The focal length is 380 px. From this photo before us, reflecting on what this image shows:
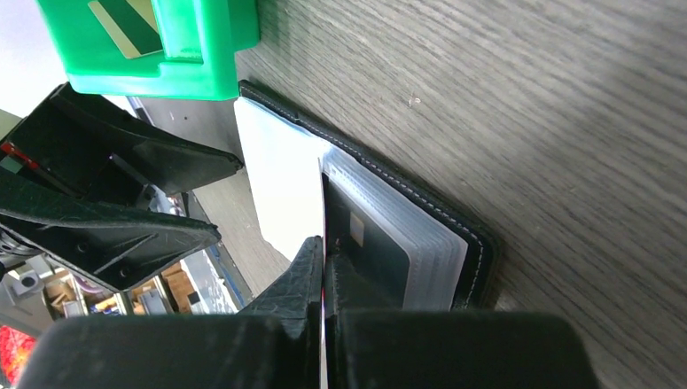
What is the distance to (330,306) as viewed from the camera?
0.08 m

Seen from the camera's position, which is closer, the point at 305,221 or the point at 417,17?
the point at 417,17

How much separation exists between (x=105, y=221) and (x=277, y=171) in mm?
102

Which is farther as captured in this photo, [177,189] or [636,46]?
[177,189]

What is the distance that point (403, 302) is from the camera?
0.406ft

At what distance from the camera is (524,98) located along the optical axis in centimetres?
8.3

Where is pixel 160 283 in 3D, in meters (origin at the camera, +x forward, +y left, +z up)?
(3.866, 1.880, -0.914)

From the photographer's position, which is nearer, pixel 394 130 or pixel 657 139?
pixel 657 139

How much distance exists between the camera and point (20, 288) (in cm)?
85.4

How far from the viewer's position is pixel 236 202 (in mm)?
318

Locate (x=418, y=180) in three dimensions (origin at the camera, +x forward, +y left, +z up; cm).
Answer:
(12.0, -2.3, 0.4)

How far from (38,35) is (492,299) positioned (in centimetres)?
82.1

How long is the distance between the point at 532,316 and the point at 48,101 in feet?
0.95

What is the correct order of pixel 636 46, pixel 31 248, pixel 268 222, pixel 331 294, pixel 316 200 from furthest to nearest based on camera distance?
1. pixel 31 248
2. pixel 268 222
3. pixel 316 200
4. pixel 331 294
5. pixel 636 46

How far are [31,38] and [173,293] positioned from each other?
367.6 centimetres

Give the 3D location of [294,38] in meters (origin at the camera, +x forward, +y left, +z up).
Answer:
(0.151, 0.019, 0.061)

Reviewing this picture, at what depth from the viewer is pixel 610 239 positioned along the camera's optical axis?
78 mm

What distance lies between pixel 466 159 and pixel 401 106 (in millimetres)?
26

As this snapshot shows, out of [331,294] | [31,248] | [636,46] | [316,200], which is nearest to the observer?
[636,46]

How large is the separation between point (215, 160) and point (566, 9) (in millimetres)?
225

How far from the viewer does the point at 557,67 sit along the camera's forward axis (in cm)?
7.5

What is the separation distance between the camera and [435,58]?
9.8cm

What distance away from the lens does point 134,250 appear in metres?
0.23
